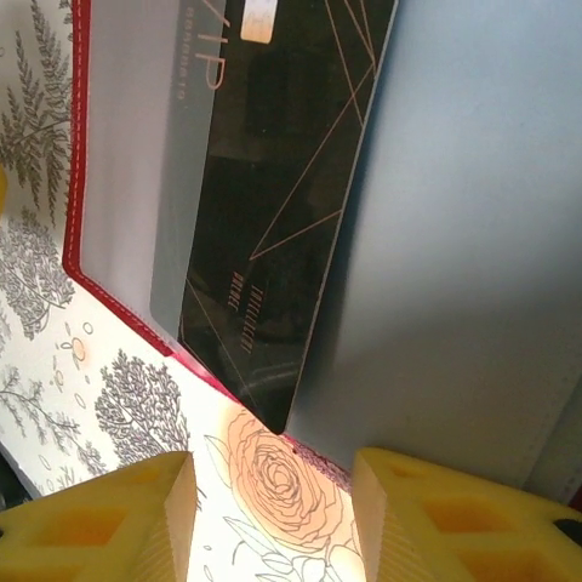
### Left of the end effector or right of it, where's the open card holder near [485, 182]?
Right.

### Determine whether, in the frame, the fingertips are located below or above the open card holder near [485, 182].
Below.

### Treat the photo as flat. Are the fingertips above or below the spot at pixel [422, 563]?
Above.

